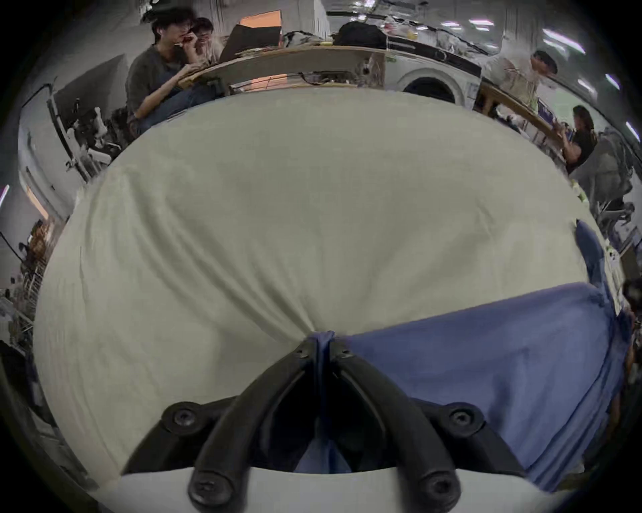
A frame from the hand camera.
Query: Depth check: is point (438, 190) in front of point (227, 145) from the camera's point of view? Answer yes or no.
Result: Yes.
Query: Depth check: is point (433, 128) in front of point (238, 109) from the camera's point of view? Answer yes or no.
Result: Yes.
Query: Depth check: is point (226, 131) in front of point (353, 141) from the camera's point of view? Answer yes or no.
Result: No.
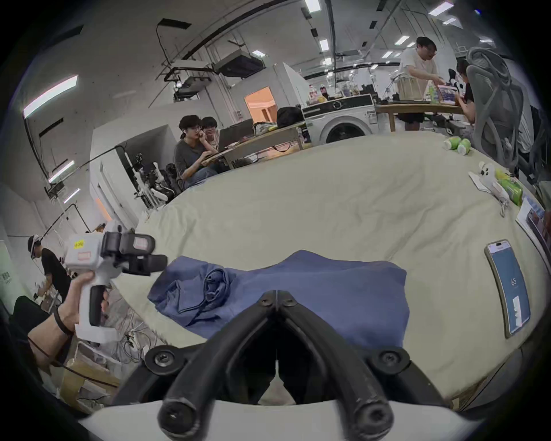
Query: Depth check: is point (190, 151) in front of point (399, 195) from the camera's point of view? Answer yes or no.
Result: No.
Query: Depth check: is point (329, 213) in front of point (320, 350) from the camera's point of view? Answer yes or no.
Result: No.
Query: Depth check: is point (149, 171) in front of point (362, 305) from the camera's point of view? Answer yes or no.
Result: No.
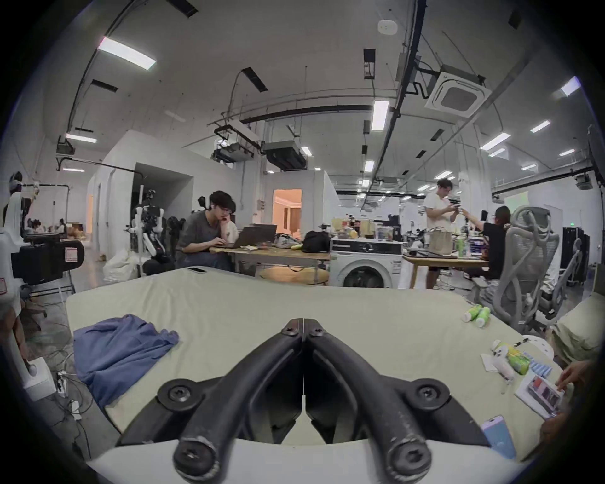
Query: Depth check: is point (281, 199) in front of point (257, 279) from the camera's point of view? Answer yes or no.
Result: No.
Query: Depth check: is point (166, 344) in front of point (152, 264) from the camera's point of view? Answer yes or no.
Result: Yes.
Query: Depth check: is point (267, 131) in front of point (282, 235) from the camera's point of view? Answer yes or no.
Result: No.
